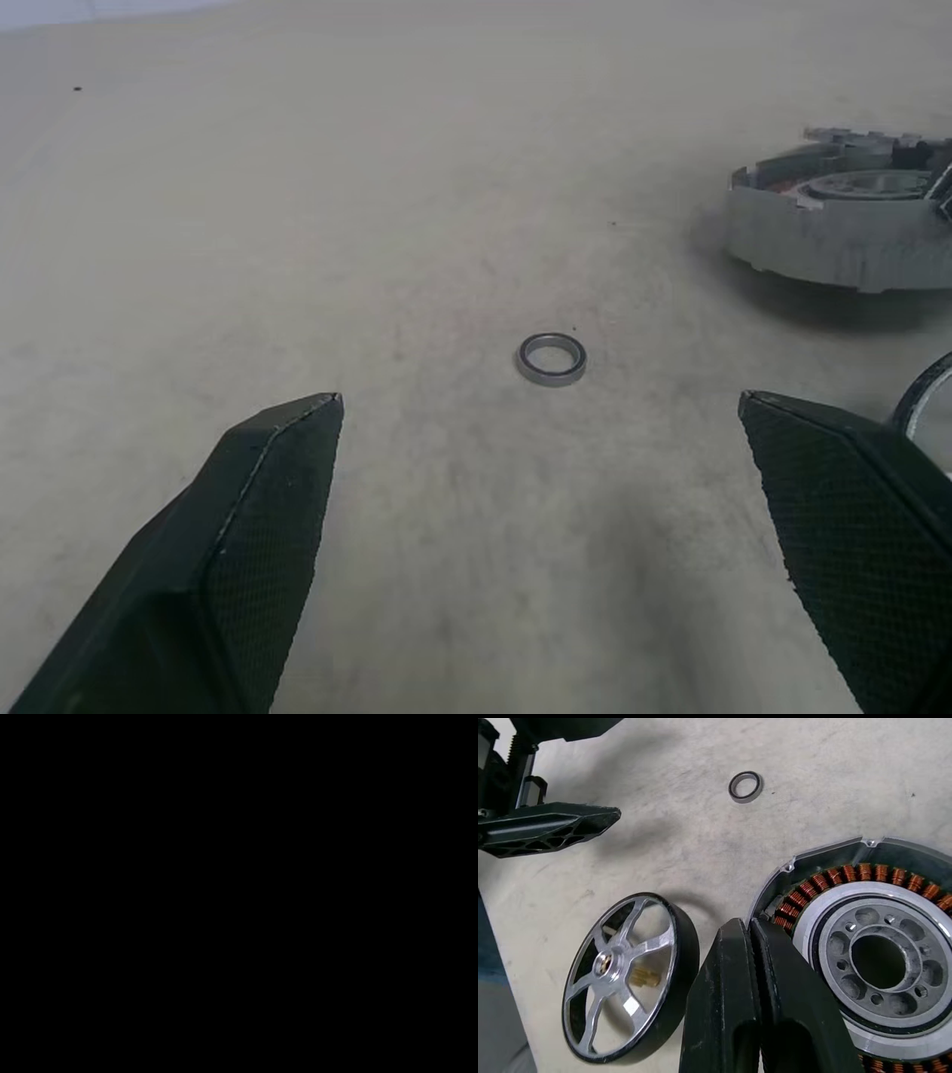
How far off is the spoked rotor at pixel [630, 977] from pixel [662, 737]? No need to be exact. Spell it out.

one hundred eighty millimetres

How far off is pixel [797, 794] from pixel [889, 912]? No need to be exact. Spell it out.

eighty-seven millimetres

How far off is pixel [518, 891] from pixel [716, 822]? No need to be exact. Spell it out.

one hundred seventy-two millimetres

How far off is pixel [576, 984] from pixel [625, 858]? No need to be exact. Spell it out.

ninety millimetres

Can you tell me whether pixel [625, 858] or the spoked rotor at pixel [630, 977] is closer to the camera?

the spoked rotor at pixel [630, 977]

